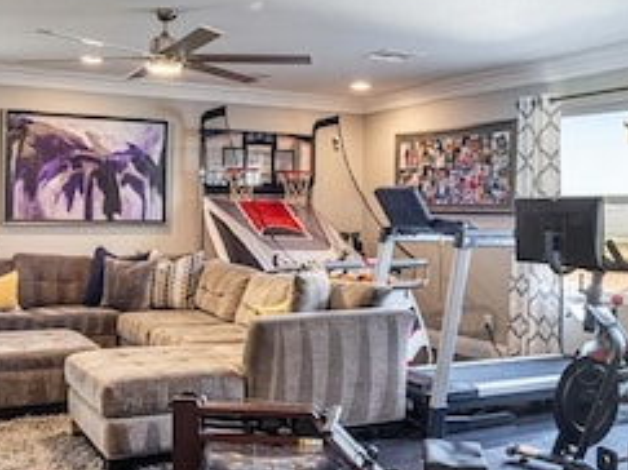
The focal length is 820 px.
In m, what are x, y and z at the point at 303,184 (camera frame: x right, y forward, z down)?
(-0.11, 8.60, -0.50)

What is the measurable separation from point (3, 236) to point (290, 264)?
2.75 m

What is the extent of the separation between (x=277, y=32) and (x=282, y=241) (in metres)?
1.74

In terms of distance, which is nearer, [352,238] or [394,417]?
[394,417]

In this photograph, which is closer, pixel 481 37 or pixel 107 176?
pixel 481 37

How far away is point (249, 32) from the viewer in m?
5.62

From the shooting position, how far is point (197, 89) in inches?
312

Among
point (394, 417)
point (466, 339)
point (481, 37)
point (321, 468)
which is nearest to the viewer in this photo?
point (321, 468)

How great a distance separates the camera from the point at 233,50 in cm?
627

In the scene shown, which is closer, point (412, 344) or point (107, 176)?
point (412, 344)

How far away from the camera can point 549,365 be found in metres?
5.70

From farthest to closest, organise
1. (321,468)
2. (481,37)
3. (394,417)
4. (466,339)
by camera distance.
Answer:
(466,339), (481,37), (394,417), (321,468)

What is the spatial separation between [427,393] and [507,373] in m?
0.87

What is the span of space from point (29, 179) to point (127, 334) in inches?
78.0

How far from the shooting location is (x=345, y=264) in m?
6.24

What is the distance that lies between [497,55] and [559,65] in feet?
1.68

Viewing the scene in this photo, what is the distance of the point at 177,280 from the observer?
6.87m

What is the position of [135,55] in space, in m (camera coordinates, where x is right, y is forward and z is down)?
(-1.25, 5.88, -1.24)

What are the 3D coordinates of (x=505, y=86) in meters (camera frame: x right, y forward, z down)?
(1.63, 7.10, -1.24)

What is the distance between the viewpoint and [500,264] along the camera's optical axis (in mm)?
7058

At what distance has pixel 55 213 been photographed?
7.44 m

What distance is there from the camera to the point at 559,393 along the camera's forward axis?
4.10 metres

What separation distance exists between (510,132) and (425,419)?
10.1ft
